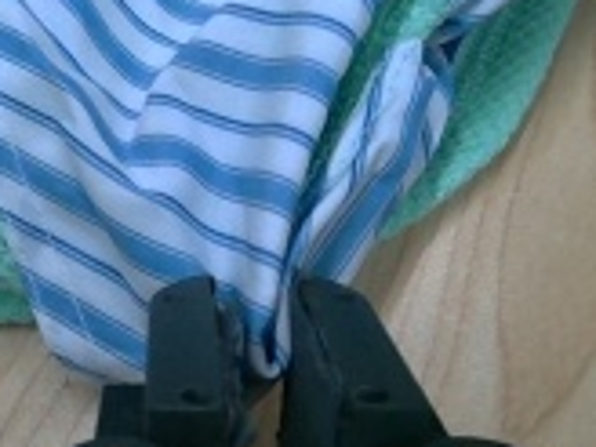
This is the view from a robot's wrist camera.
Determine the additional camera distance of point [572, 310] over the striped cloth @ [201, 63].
0.029 meters.
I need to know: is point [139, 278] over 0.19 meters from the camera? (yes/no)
No.
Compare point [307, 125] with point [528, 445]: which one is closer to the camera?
Point [307, 125].
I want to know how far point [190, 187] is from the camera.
0.098 meters.
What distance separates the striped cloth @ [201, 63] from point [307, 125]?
0.016 meters.
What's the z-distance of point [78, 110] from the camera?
0.099 meters.
